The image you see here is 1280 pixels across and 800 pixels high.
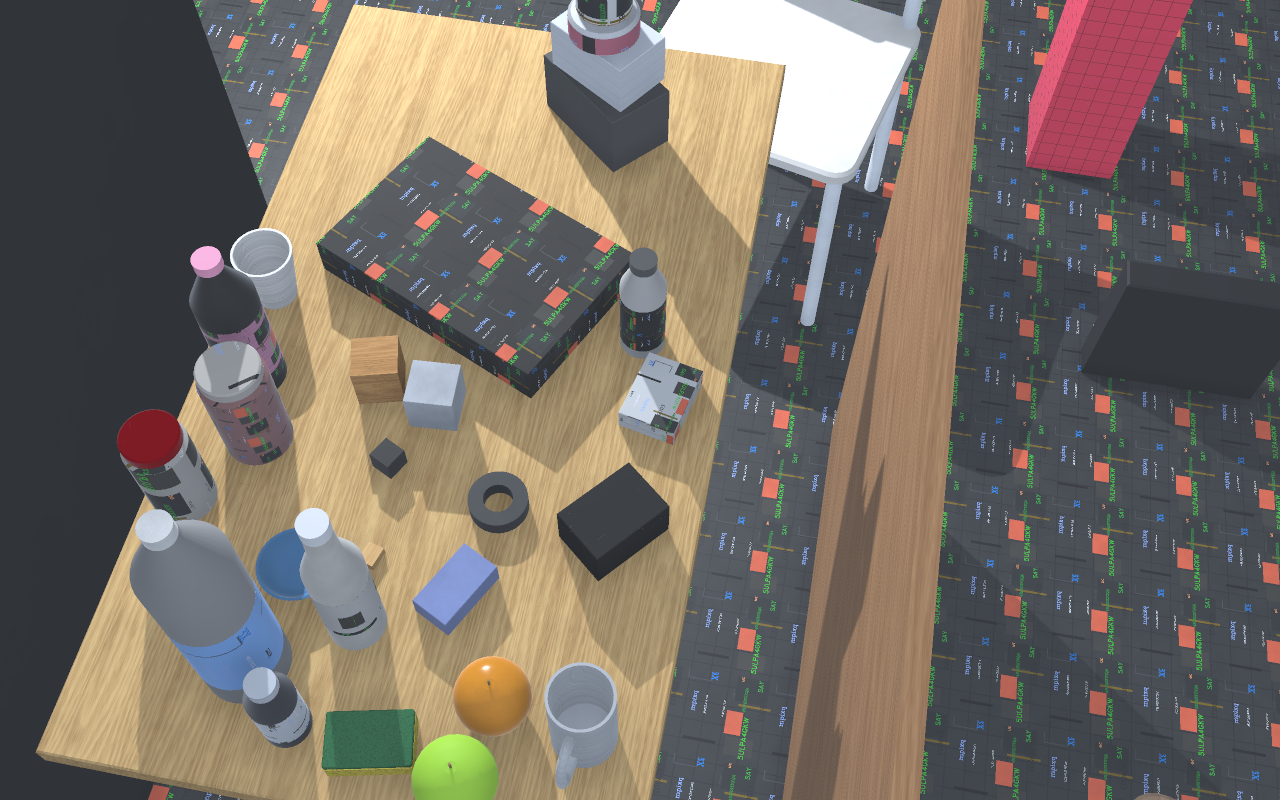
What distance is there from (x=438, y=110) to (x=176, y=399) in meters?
0.670

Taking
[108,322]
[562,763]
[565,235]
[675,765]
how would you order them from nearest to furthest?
[562,763], [565,235], [108,322], [675,765]

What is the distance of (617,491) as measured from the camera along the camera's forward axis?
1.395 m

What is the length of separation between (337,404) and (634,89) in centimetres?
51.1

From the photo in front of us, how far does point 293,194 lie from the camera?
166.7 cm

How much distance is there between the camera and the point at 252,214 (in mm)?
2240

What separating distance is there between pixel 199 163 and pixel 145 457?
82.5 cm

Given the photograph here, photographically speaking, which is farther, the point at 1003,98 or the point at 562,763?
the point at 1003,98

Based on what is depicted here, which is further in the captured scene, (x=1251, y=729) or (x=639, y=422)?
(x=1251, y=729)

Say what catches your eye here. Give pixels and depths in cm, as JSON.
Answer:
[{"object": "can", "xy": [603, 35], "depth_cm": 154.4}]

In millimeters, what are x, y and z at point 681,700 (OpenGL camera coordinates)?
(71, -511, -2298)

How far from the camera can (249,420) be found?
138.8 centimetres

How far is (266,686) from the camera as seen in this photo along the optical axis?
122.0 cm

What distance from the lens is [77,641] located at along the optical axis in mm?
1880

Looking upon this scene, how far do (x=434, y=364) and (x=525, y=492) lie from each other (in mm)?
176

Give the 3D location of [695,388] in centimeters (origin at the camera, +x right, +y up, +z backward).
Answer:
(6.2, 1.3, -149.7)

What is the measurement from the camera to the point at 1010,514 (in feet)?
8.147

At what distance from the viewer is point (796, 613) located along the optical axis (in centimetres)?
238.1
